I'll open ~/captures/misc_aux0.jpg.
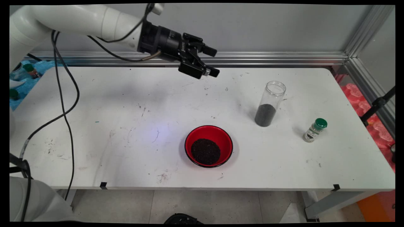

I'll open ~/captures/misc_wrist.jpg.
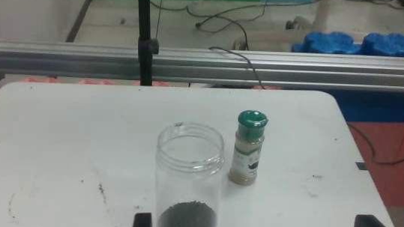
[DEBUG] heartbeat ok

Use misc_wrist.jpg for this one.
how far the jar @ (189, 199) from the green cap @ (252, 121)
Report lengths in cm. Somewhere around 19.4cm.
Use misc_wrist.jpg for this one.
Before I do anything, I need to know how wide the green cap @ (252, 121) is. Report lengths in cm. Approximately 3.4cm.
